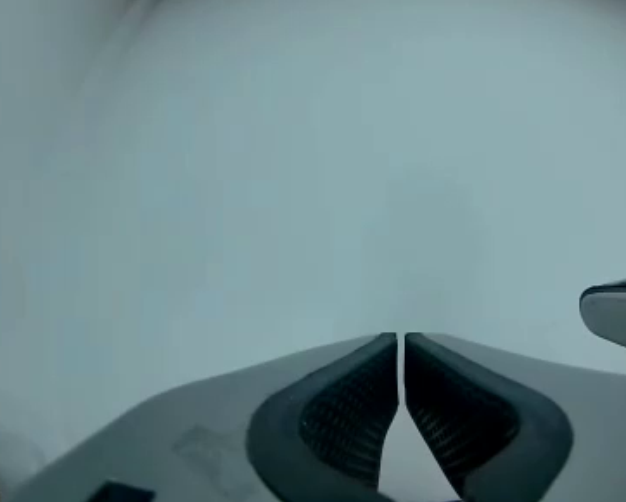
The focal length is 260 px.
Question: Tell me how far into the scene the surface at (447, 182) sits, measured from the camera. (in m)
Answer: 0.512 m.

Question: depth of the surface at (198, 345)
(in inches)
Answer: 23.2 in.

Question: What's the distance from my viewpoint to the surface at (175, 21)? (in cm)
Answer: 86.9 cm.

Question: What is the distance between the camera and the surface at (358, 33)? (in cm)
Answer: 64.1 cm.

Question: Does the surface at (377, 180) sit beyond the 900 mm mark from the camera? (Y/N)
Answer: N.

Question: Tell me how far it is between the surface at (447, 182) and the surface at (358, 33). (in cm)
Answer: 57.2 cm.

